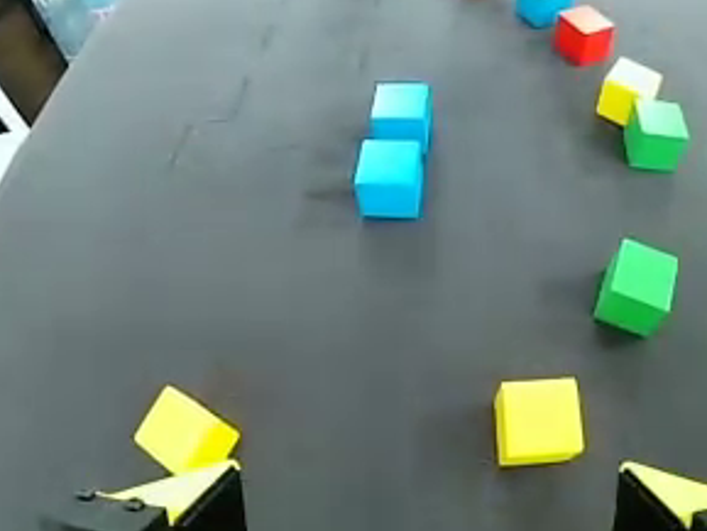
Side to side, the width of the blue cube located at x=390, y=172 is about 0.033 m.
From the look of it, the green cube located at x=639, y=277 is 0.219 m from the camera.
